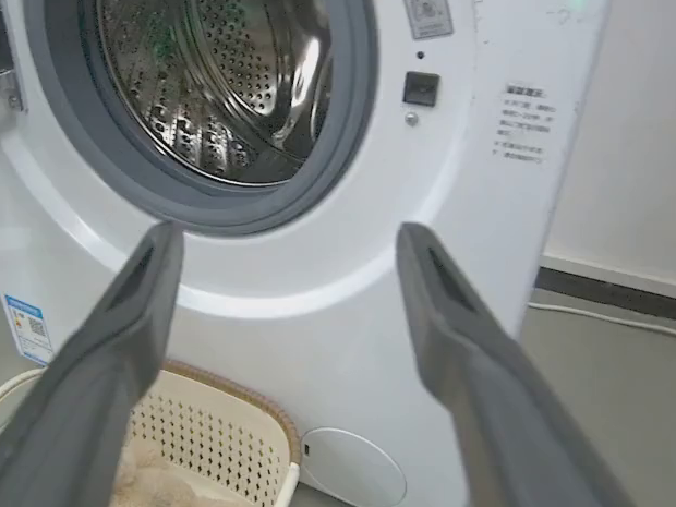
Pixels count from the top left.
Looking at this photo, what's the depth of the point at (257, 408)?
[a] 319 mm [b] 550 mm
b
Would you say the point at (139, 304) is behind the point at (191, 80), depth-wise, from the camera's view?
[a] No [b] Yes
a
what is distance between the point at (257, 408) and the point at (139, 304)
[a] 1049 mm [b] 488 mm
b
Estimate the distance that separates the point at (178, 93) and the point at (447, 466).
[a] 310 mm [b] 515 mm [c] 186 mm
b
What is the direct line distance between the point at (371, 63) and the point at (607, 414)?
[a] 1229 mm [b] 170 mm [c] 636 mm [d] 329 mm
c
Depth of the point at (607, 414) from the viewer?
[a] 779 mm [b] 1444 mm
a
